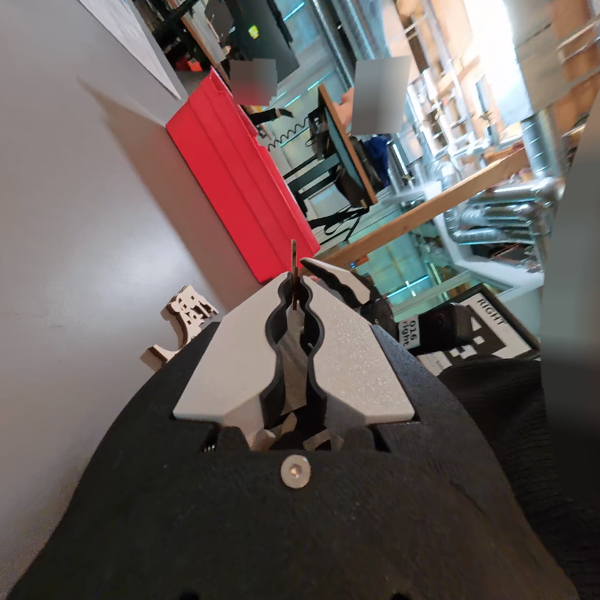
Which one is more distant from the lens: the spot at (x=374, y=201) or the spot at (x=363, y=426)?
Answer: spot at (x=374, y=201)
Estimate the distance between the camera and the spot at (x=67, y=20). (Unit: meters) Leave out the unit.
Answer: 0.27
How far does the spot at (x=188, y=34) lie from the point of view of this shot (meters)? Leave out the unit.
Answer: 2.12
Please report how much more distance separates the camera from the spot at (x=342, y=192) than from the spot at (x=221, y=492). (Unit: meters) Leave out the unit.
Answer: 2.32
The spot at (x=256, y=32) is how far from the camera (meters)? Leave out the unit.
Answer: 4.48
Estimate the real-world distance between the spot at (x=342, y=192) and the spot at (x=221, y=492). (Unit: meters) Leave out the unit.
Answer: 2.58
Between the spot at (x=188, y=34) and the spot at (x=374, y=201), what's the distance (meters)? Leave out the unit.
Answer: 2.18
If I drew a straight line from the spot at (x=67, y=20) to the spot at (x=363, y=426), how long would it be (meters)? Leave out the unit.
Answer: 0.47
